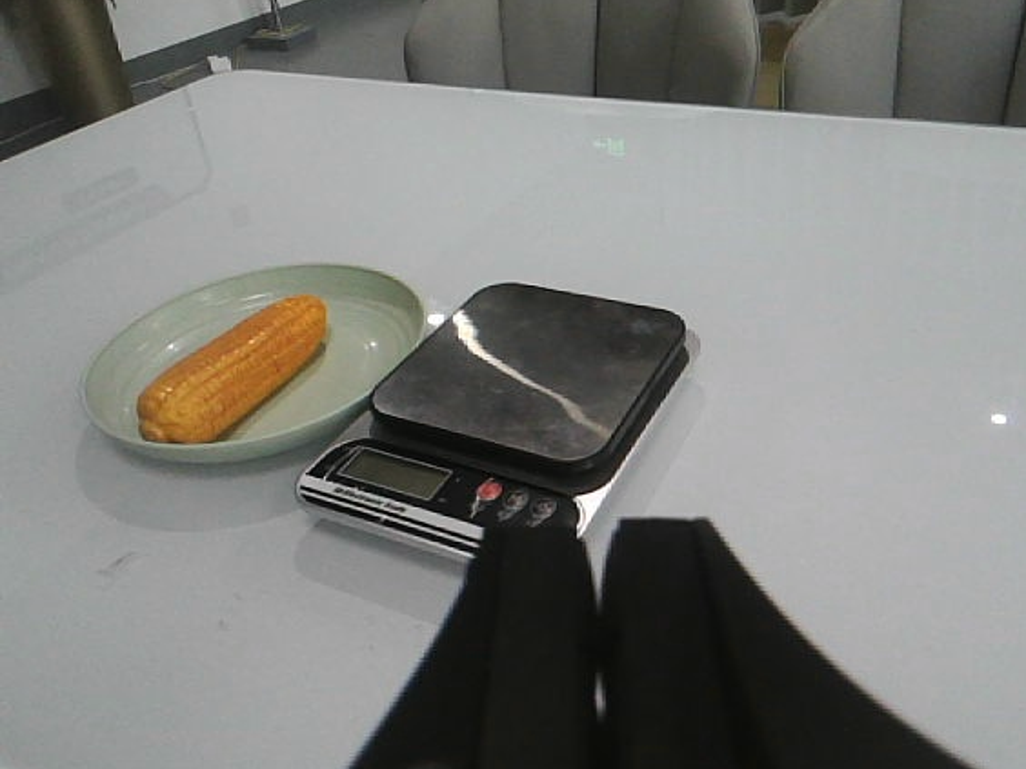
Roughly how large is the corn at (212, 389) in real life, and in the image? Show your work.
Physical size ≈ 12.6 cm
Edge pixels: (144, 435), (326, 314)
Size in pixels = √((326 - 144)² + (435 - 314)²) = 219 px
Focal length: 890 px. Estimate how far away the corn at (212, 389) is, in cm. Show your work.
Distance = focal length × physical size / size in pixels = 890 × 12.6 / 219 = 51.2 cm
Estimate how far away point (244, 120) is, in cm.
98.7
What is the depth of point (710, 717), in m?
0.08
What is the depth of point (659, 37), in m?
1.19
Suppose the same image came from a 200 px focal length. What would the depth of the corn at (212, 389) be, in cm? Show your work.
Distance = focal length × physical size / size in pixels = 200 × 12.6 / 219 = 11.5 cm
